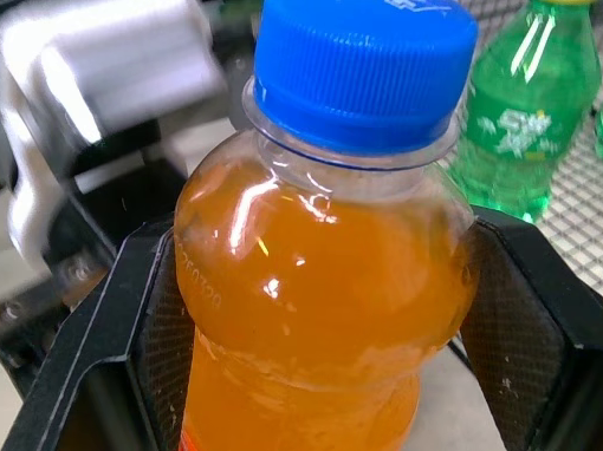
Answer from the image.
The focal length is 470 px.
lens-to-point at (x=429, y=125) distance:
0.06 m.
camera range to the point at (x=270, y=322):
0.07 m.
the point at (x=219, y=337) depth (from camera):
0.07 m.
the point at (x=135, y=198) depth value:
0.13 m.
